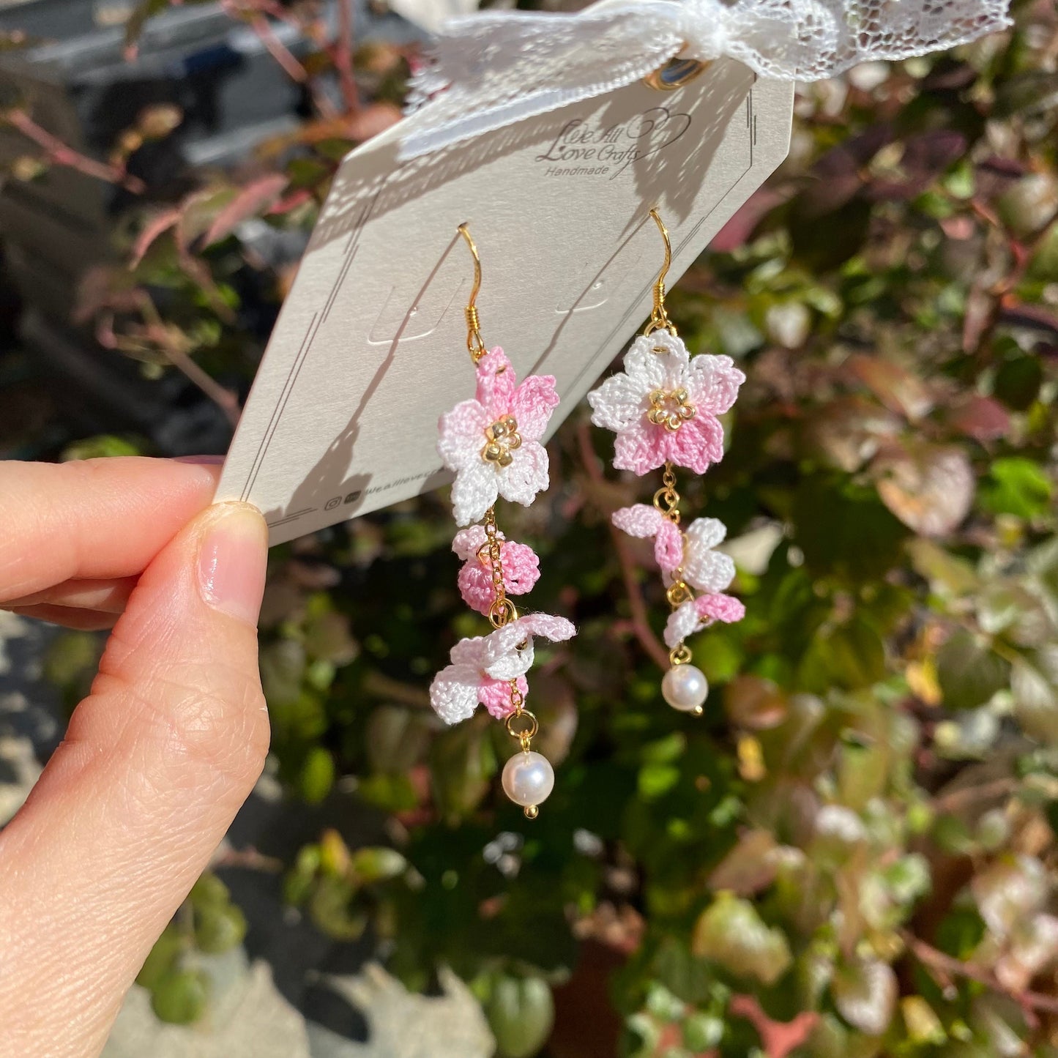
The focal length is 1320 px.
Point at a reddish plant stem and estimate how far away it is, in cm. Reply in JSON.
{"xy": [625, 562], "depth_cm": 24.8}
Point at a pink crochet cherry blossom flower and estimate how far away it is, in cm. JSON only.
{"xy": [496, 438], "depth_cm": 16.2}
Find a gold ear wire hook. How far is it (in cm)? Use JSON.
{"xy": [471, 307], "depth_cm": 16.1}
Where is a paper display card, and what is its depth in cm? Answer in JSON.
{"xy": [530, 292], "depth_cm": 17.5}
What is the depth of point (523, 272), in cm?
17.0
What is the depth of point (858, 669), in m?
0.25
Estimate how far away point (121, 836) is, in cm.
17.2
